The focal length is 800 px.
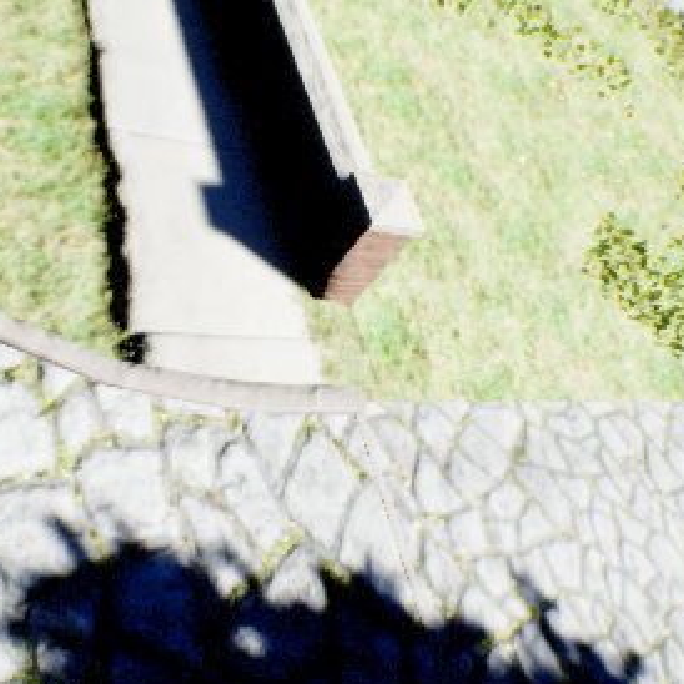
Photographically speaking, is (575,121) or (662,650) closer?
(662,650)

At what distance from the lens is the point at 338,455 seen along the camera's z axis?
17.0 feet

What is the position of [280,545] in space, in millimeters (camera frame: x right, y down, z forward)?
(-358, 1151, 4566)

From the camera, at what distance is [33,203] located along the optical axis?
16.0ft

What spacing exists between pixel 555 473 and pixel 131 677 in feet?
11.9

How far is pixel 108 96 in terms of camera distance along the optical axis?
577 centimetres

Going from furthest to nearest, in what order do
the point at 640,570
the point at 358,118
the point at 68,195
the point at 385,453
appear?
the point at 358,118 > the point at 640,570 > the point at 385,453 > the point at 68,195

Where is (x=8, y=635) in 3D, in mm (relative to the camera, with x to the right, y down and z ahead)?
(-1520, 1328, 3593)

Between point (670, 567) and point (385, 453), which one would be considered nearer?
point (385, 453)

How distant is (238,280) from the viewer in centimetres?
544

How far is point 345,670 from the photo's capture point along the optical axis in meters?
4.39

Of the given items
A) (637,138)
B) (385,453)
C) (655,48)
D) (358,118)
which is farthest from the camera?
(655,48)

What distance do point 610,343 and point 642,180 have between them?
3.35m

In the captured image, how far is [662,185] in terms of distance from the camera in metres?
10.2

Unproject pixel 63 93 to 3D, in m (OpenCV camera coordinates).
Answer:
(-1.99, -1.77, 5.54)

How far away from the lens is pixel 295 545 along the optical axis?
15.2 ft

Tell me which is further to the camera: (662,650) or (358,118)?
(358,118)

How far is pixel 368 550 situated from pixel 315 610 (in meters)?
0.57

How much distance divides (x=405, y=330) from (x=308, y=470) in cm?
168

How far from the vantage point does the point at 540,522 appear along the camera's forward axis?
5828 millimetres

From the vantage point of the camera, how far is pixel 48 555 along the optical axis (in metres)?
3.87

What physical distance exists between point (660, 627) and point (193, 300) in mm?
4030

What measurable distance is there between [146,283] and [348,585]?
2219 mm
